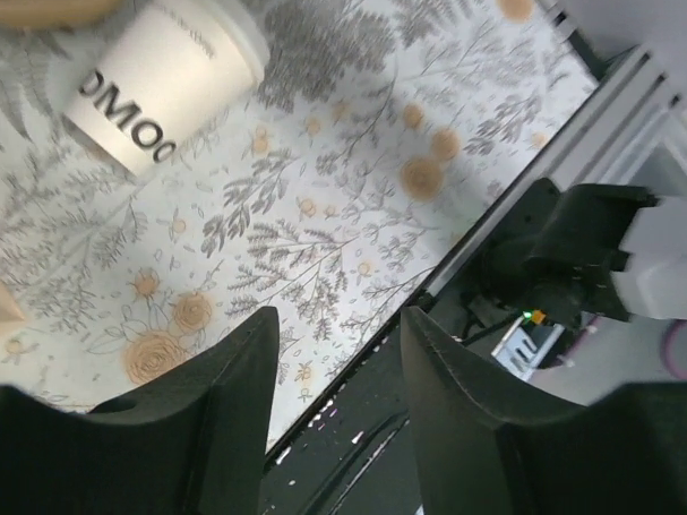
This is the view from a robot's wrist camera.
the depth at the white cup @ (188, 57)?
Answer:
It's about 11.7 inches away.
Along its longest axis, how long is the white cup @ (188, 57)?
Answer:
It's 4.9 inches long.
